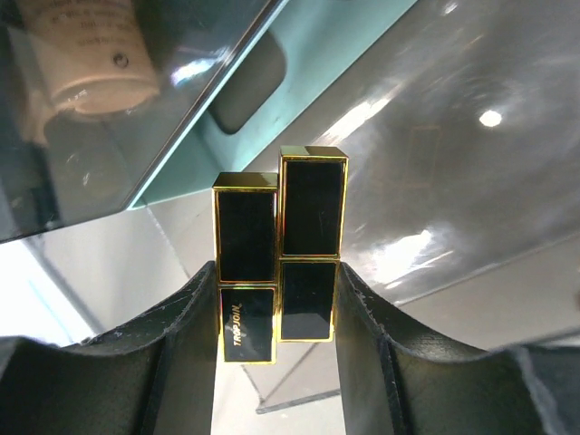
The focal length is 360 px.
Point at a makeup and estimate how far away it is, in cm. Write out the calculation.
Location: (313, 171)
Opposite edges: (279, 243), (340, 245)
Apparent size = √((340 - 279)² + (245 - 243)²) = 61 px
True size ≈ 2.2 cm
Depth = focal length × true size / apparent size = 360 × 2.2 / 61 = 13.0 cm
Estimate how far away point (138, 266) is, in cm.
36.3
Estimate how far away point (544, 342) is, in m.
0.165
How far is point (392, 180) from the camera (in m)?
0.187
